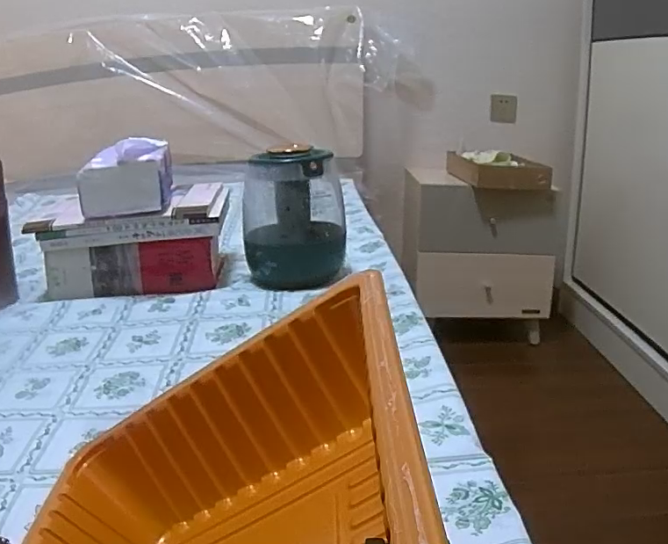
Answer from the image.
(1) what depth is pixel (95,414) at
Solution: 1.7 feet
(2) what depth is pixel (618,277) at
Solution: 6.0 feet
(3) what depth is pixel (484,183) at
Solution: 5.7 feet
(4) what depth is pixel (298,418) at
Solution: 1.1 feet
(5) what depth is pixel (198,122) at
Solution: 6.4 feet
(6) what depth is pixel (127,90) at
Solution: 6.3 feet
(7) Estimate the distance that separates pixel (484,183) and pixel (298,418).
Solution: 4.9 feet
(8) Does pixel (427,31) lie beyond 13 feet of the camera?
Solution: nope
